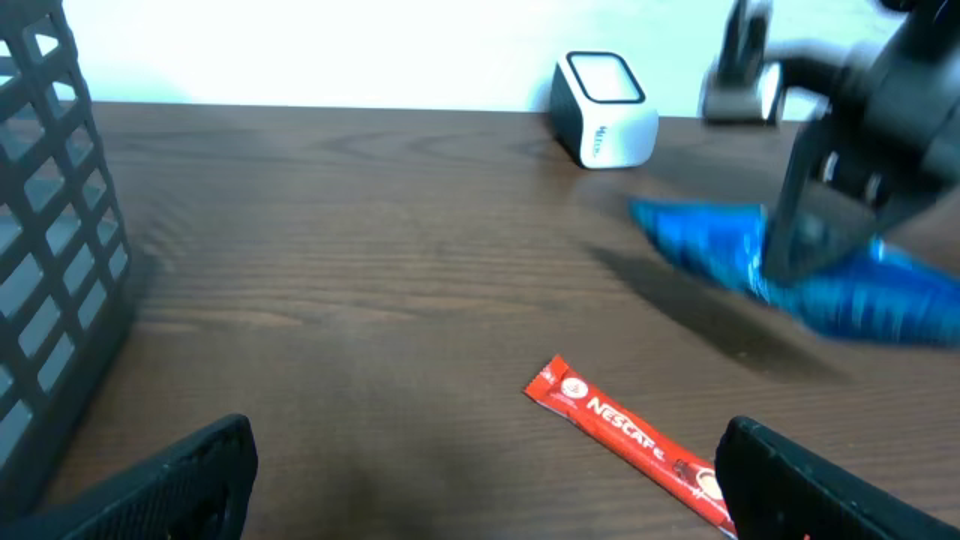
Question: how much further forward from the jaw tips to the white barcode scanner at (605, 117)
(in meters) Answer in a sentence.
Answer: The forward offset of the white barcode scanner at (605, 117) from the gripper's fingertips along the approach axis is 0.429 meters.

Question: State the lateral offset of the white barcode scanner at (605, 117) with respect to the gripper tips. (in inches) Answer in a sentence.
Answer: The lateral shift required before the jaws line up with the white barcode scanner at (605, 117) is 4.7 inches right.

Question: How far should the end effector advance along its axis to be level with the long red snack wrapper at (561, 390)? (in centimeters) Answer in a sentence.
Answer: Only counting the approach direction, the long red snack wrapper at (561, 390) is forward of the fingertip plane by 15.2 centimeters.

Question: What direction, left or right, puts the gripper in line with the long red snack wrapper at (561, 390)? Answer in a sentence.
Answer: The lateral correction needed for the long red snack wrapper at (561, 390) is to the right.

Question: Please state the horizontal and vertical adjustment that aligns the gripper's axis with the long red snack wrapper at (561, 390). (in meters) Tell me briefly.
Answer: The gripper should go 0.046 meters right and 0.114 meters down.

